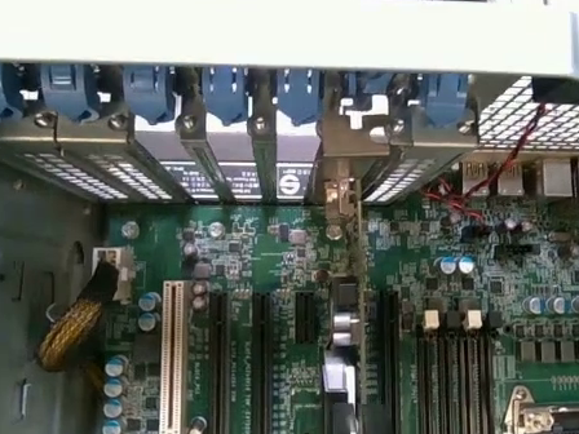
I'd like the distance from the camera to the motherboard at [552, 283].
1) 0.448 m
2) 0.255 m
2
Which of the spot at [538, 262] and the spot at [66, 340] is at the greater distance from the camera?
1) the spot at [538, 262]
2) the spot at [66, 340]
1
I want to know how far the spot at [571, 132] is from the camera.
1) 0.202 m
2) 0.130 m
3) 0.084 m
1
